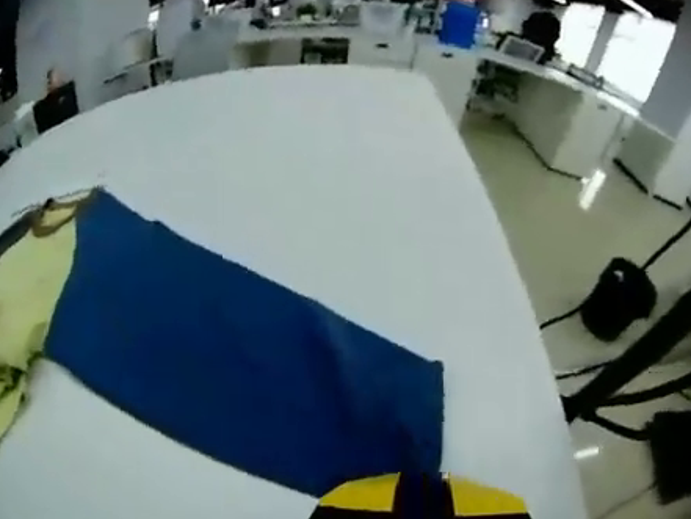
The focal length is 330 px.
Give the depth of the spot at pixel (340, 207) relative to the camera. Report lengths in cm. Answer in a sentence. From the viewpoint of this photo, the spot at pixel (340, 207) is 28.0 cm away.
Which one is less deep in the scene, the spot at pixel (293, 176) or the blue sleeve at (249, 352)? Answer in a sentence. When the spot at pixel (293, 176) and the blue sleeve at (249, 352) are compared by distance to the camera, the closer is the blue sleeve at (249, 352).
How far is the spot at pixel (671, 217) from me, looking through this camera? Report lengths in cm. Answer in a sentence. The camera sees the spot at pixel (671, 217) at a depth of 212.4 cm.
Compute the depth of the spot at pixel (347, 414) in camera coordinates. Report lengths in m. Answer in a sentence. From where the picture was taken, the spot at pixel (347, 414) is about 0.148 m away.
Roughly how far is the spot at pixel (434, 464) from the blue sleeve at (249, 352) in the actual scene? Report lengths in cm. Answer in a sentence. A straight line from the spot at pixel (434, 464) to the blue sleeve at (249, 352) would be 11.4 cm long.
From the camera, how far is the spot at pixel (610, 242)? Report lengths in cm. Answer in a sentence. The spot at pixel (610, 242) is at a depth of 160.9 cm.
